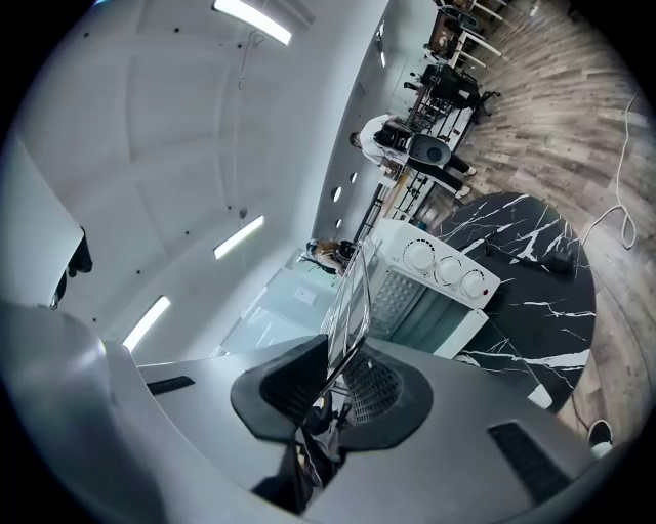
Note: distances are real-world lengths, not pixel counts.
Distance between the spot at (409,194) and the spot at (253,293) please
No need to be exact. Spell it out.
Three hundred ninety-four centimetres.
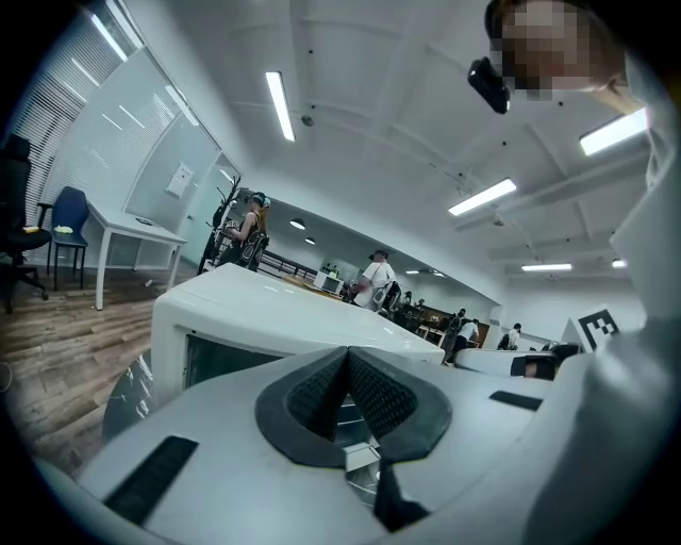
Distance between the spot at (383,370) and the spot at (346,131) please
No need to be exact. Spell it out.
Three hundred fifty-two centimetres.
